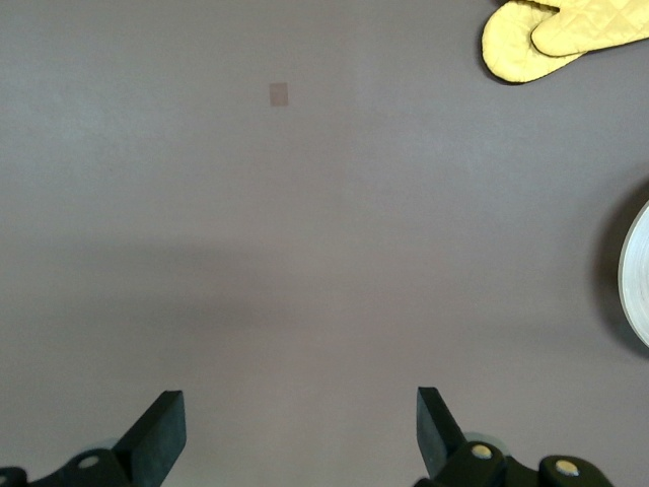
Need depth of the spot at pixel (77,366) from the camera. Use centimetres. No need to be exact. 59 cm
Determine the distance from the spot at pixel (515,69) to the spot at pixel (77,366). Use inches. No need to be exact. 29 in
